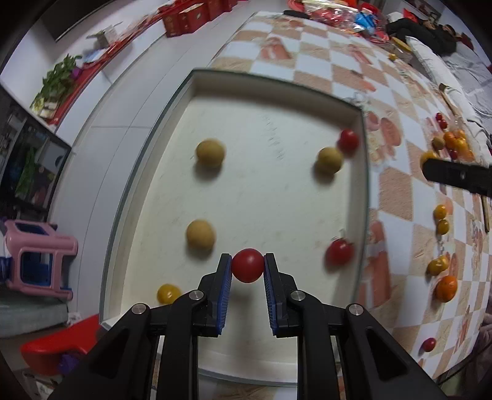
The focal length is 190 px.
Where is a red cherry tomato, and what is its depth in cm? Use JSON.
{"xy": [247, 265], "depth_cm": 11.0}
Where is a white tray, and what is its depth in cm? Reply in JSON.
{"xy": [277, 92], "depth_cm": 18.9}
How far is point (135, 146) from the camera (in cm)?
83.9
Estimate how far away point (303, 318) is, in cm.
6.4
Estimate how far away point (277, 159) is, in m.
0.18
